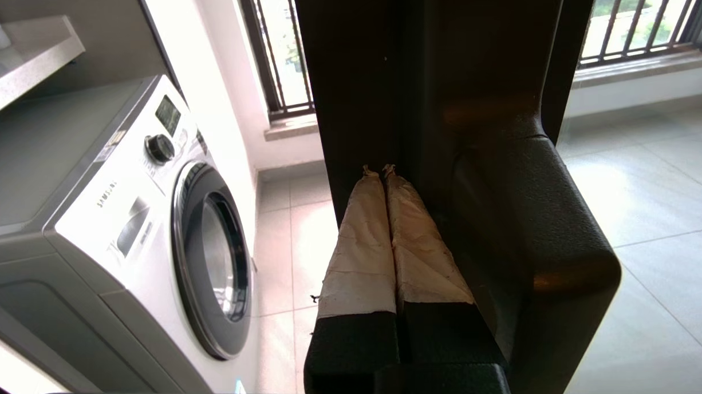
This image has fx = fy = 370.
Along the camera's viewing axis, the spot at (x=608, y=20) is 6.2 ft out.
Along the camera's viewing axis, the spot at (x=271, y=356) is 4.0 ft out.
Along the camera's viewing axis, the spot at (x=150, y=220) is 2.1 ft out.
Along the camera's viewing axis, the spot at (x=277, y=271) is 5.0 ft out.
